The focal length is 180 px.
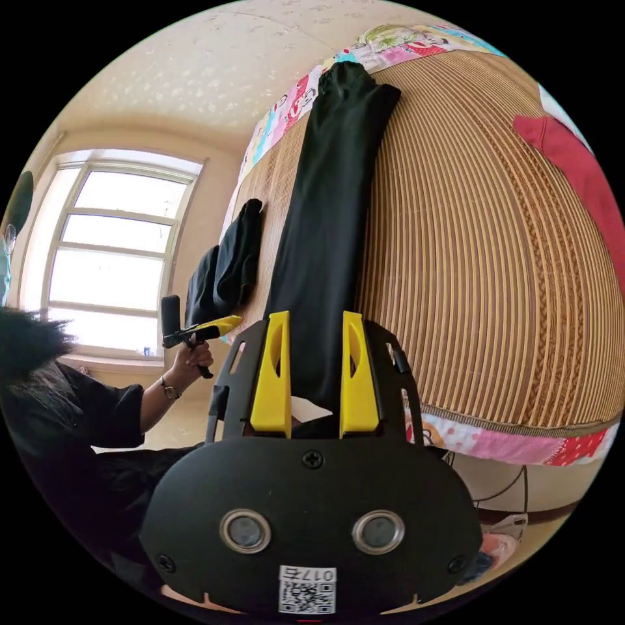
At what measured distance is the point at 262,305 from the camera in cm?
46.1

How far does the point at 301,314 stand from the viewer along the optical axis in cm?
32.4

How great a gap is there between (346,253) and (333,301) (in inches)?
2.97

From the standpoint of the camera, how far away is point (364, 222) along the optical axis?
25.5 cm

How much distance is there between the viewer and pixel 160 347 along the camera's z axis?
120.4 cm

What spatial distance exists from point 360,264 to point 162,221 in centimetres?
170.0

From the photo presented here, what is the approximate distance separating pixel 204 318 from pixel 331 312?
1.676 feet

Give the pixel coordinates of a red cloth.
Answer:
(573, 163)

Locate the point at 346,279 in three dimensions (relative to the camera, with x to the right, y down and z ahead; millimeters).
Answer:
(48, -59, 260)

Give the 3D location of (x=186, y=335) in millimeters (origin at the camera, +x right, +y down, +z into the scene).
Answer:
(-254, 30, 310)

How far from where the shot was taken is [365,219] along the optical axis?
257 mm

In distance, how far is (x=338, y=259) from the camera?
270 mm

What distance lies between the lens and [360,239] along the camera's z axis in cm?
25.5

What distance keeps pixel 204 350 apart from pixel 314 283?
0.27 m

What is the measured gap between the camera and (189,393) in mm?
1372
